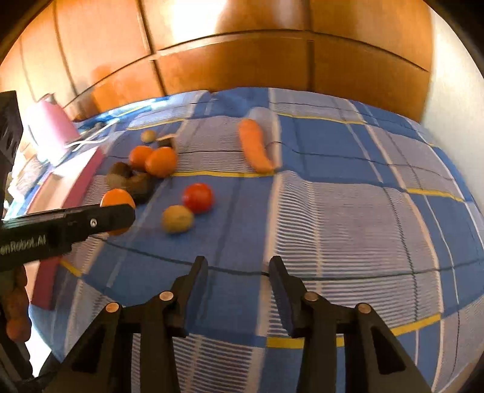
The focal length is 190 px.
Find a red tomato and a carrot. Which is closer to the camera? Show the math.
Red tomato: at (197, 195), depth ≈ 16.3 cm
Carrot: at (251, 135), depth ≈ 21.7 cm
Compare the depths: 16.3 < 21.7
Closer: red tomato
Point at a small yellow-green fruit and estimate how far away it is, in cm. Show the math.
Pixel: (177, 220)
Edges: (161, 219), (194, 219)
Size in the image = 194 - 161 = 33 px
Real size ≈ 2.9 cm
Distance = focal length · real size / size in the image = 190 · 2.9 / 33 = 16.7 cm
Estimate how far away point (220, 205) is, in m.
0.179
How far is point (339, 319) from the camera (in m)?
0.061
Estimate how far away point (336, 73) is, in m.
0.312
